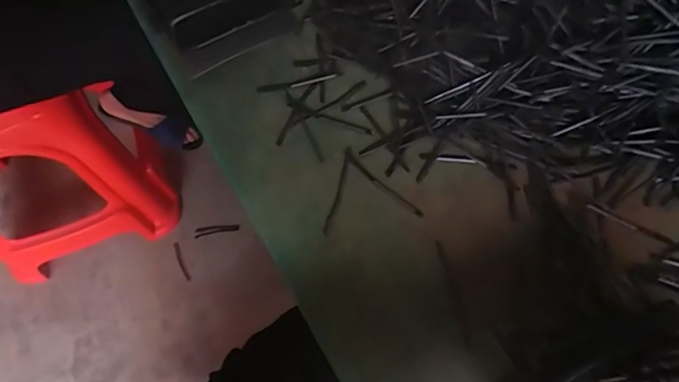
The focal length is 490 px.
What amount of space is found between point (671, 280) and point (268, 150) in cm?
39.5

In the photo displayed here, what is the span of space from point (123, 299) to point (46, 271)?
0.576ft

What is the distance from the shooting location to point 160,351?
1.01 m

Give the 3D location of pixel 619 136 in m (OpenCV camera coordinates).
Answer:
(0.279, -0.054, 0.488)

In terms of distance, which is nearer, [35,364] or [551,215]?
[551,215]

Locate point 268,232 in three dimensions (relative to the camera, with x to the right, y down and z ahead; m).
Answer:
(-0.067, 0.039, 0.462)

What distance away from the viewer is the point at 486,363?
41.0 cm

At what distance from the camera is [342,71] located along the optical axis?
54.4cm

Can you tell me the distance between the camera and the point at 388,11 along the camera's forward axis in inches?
21.34

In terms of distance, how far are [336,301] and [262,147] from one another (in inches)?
7.13

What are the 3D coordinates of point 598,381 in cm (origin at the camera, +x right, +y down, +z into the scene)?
(17.0, 12.5, 32.1)

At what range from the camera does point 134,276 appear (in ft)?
3.52

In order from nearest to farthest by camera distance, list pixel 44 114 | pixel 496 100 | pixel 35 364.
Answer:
pixel 496 100 → pixel 44 114 → pixel 35 364

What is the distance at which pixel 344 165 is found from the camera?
495mm

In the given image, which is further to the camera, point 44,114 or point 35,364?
point 35,364

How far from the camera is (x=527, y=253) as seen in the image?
17.42 inches

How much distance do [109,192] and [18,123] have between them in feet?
0.82

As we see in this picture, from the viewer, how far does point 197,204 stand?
1.11 m

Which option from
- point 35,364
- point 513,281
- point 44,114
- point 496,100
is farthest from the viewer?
point 35,364

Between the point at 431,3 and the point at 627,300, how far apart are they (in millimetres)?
354

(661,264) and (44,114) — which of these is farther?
(44,114)

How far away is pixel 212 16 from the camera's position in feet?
1.60

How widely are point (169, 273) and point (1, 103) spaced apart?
20.09 inches
